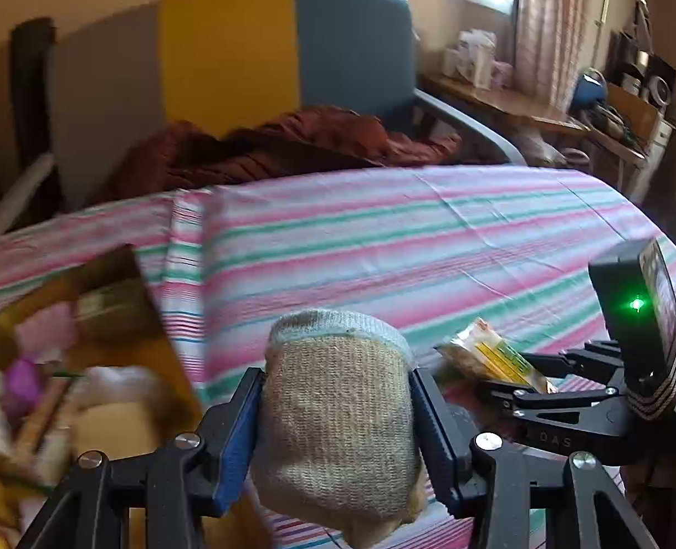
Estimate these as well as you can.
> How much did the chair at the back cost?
I can't tell the chair's price from the photo.
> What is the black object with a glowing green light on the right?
It looks like another gripper device, with black jaws and a box-shaped unit on top.
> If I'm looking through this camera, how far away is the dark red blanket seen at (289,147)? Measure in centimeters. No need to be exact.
54
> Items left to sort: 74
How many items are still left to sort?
74 items
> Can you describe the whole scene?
A black gripper holds a beige knitted item above a surface covered in striped fabric, with an open box of assorted things on the left and a second gripper on the right. Behind the surface is a chair with grey, yellow and blue panels and a dark red cloth on it. A wooden table, a curtain and some clutter are in the background.
